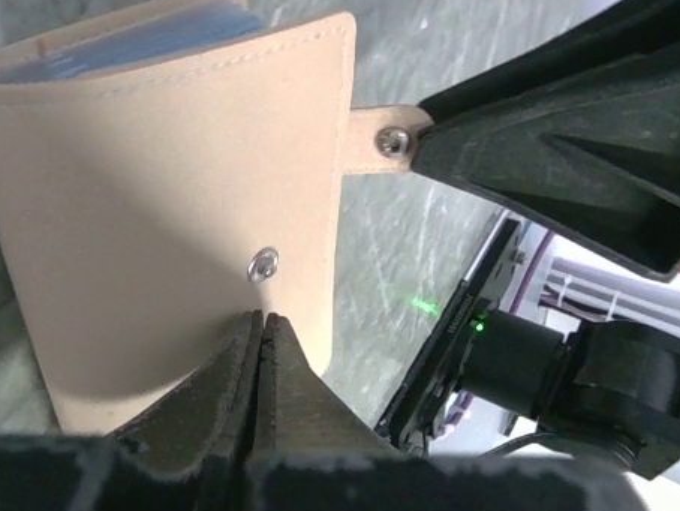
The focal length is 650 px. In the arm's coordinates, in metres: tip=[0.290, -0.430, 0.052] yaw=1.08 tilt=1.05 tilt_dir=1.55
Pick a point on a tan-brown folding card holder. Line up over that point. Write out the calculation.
Tan-brown folding card holder: pixel (164, 164)
Spot straight below the gripper: (152, 282)
Error right in the image ~ -0.024 m
Error up in the image ~ 0.045 m
Image right, in the arm's axes = (cos(yaw), sin(yaw)) = (cos(1.08), sin(1.08)) = (0.471, 0.882)
Image up, in the arm's axes = (-sin(yaw), cos(yaw)) = (-0.882, 0.471)
Move = error right * image right + error up * image up = -0.024 * (0.471, 0.882) + 0.045 * (-0.882, 0.471) = (-0.051, 0.000) m
Goal = tip + move = (0.290, -0.430) + (-0.051, 0.000) = (0.239, -0.430) m
Distance to move = sqrt((-0.051)**2 + 0.000**2) = 0.051 m
Lined up before the move (within 0.02 m)? 0.051 >= 0.02, so no
